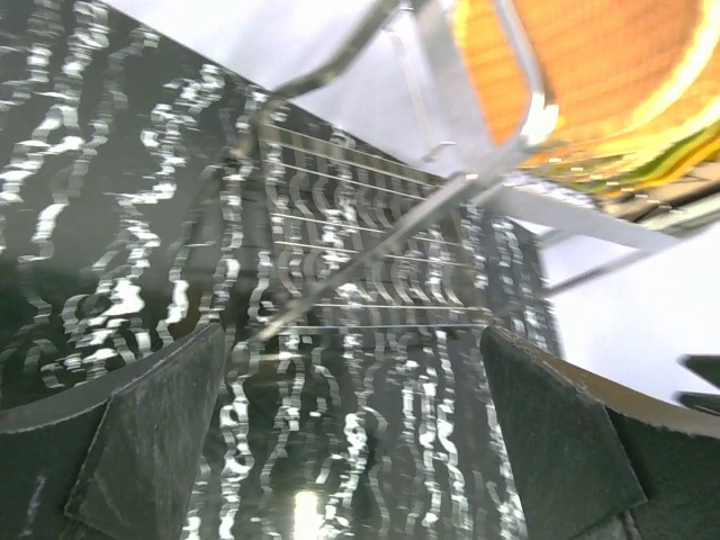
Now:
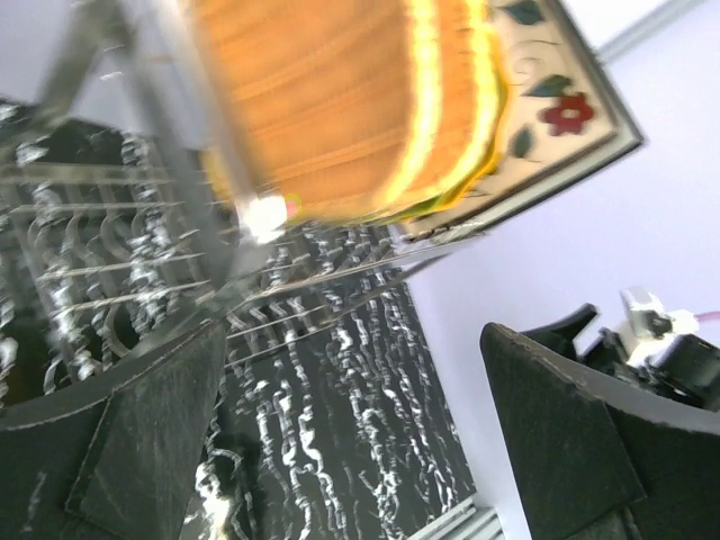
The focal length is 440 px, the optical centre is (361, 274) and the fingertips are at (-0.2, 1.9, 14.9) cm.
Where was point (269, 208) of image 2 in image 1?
[548, 116]
